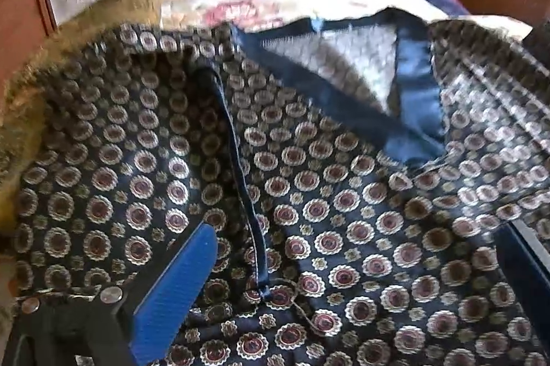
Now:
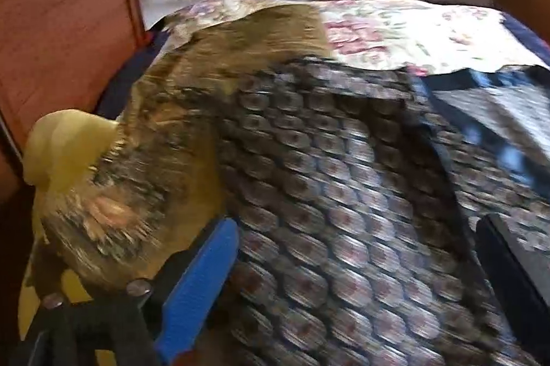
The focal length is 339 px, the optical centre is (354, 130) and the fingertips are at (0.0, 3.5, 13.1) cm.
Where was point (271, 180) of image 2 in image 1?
[65, 129]
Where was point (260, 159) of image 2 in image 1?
[64, 114]
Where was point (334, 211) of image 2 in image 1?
[102, 148]
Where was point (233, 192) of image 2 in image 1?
[41, 143]
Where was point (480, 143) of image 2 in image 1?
[289, 83]
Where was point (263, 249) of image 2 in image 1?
[39, 177]
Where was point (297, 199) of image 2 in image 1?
[76, 141]
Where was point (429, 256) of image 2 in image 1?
[199, 190]
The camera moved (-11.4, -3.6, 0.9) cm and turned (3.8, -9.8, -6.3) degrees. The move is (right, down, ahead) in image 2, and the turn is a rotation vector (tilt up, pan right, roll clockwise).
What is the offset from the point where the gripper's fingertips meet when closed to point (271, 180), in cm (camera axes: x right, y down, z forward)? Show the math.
Match in image 1: (65, 129)
Lens distortion: too large to triangulate
Depth by eye ≈ 18.7 cm
Right of the camera = (x - centre x) * depth / focal length = (271 - 354) * 18.7 / 339 = -4.6 cm
Down from the camera = (y - centre y) * depth / focal length = (180 - 130) * 18.7 / 339 = 2.8 cm
Offset = (right, down, depth) - fingertips = (-4.6, 2.8, 18.7) - (0.0, 3.5, 13.1) = (-4.6, -0.7, 5.6) cm
Would closing now pinch that exact spot? no
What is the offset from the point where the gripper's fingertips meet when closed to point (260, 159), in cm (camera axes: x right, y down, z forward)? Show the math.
Match in image 1: (64, 114)
Lens distortion: too large to triangulate
Depth by eye ≈ 19.8 cm
Right of the camera = (x - centre x) * depth / focal length = (260 - 354) * 19.8 / 339 = -5.5 cm
Down from the camera = (y - centre y) * depth / focal length = (159 - 130) * 19.8 / 339 = 1.7 cm
Offset = (right, down, depth) - fingertips = (-5.5, 1.7, 19.8) - (0.0, 3.5, 13.1) = (-5.5, -1.8, 6.7) cm
Would closing now pinch that exact spot? no
